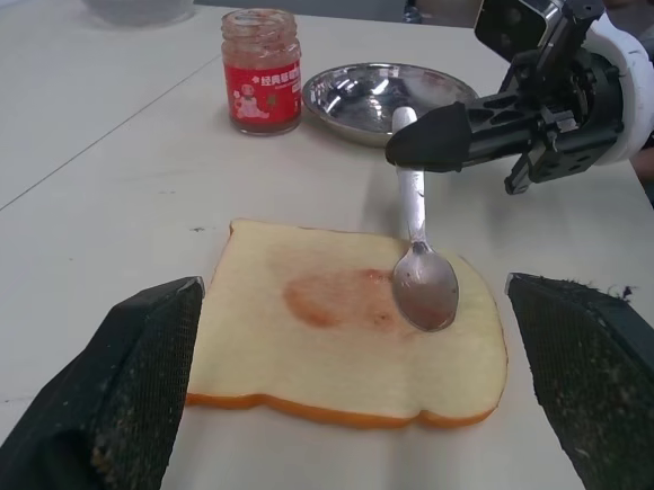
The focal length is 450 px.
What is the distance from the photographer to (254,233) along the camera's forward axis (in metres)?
0.240

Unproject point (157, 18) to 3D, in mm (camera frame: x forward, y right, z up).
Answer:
(584, -224, 300)

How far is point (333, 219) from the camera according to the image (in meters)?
0.270

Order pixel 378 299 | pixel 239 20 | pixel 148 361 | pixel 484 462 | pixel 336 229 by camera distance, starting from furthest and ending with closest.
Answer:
pixel 239 20 → pixel 336 229 → pixel 378 299 → pixel 484 462 → pixel 148 361

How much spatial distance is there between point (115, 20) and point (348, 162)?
1.479ft

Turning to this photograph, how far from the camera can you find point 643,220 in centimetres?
27.6

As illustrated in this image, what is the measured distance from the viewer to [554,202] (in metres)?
0.288

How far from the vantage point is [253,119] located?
1.105 ft

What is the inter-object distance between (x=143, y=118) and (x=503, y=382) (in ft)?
1.118

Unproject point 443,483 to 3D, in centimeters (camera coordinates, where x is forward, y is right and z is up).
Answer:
(15.5, 4.1, -8.4)

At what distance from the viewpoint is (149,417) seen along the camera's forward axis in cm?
6.9

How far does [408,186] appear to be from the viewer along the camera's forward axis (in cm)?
23.9

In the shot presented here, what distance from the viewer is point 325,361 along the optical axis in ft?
0.594

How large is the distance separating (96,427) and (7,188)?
0.307m

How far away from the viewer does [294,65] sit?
32.8 cm

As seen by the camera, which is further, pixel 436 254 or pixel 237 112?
pixel 237 112

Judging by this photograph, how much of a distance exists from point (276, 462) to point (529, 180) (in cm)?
20.0

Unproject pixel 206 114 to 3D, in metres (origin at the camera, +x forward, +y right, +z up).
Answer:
(0.382, -0.103, 0.113)

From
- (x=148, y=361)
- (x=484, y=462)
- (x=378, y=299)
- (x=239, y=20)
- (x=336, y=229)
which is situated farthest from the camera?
(x=239, y=20)

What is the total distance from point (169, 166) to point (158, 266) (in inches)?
4.22

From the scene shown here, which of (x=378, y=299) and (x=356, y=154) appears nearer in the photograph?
(x=378, y=299)

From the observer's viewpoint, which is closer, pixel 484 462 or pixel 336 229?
pixel 484 462

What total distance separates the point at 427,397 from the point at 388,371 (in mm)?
18
